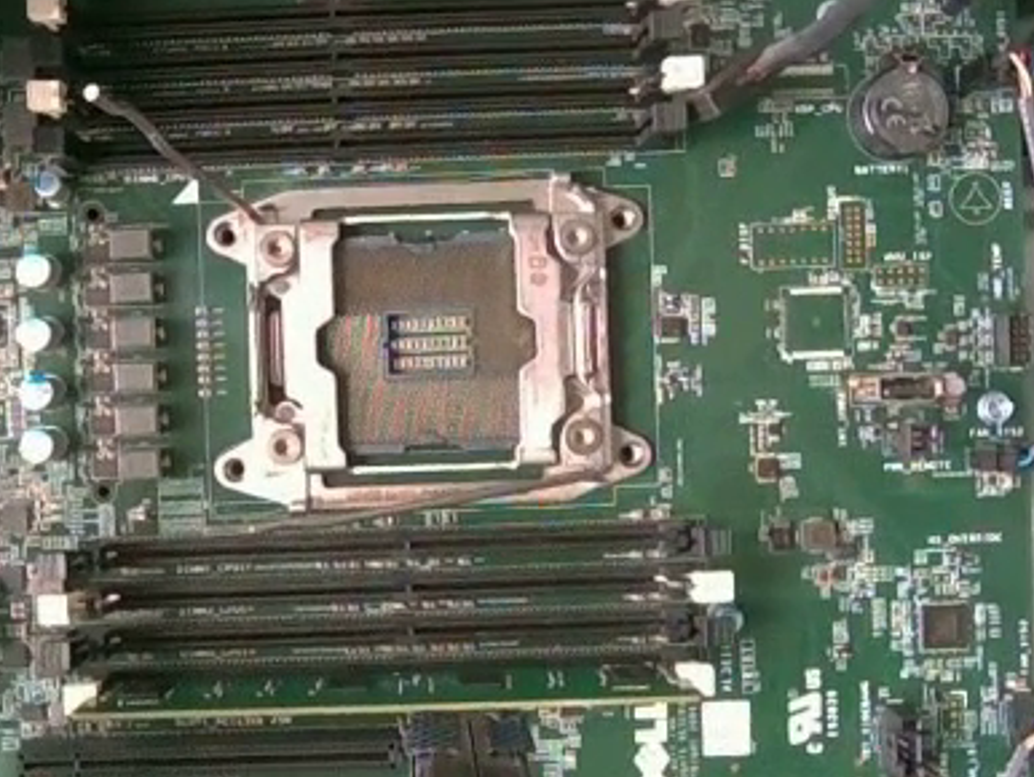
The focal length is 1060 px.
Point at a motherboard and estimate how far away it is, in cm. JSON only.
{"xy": [365, 381], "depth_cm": 25.4}
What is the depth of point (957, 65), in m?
0.254
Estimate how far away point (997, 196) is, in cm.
25.5
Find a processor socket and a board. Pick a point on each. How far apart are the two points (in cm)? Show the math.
Processor socket: at (424, 314), depth ≈ 25.4 cm
Board: at (804, 269), depth ≈ 25.6 cm
Difference in the image plane ≈ 9.3 cm
Depth difference = 25.6 - 25.4 = 0.2 cm
Total distance = sqrt(difference in the image plane^2 + depth difference^2) = sqrt(9.3^2 + 0.2^2) = 9.3 cm
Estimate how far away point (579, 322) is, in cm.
25.1
